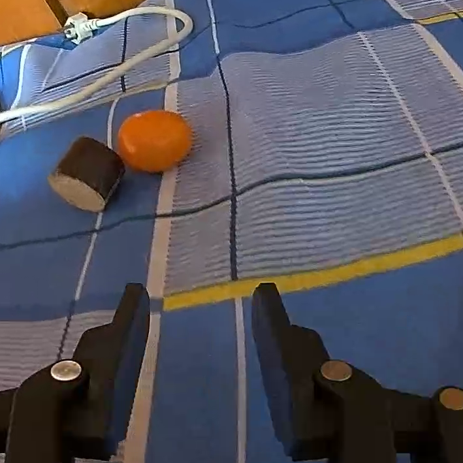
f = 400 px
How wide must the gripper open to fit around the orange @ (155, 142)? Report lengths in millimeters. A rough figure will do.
40 millimeters.
